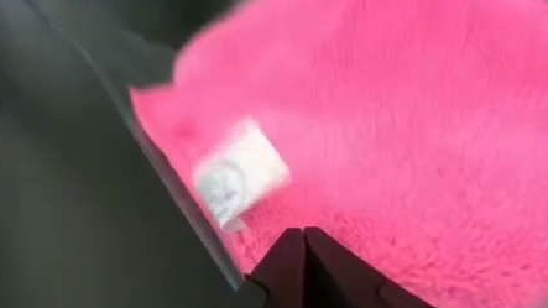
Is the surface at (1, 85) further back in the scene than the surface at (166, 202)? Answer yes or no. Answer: Yes.
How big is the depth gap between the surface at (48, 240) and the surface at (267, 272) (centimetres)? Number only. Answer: 19
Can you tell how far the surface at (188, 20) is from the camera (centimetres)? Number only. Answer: 27
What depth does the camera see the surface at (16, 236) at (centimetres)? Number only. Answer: 27
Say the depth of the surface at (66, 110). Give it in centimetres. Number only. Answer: 29
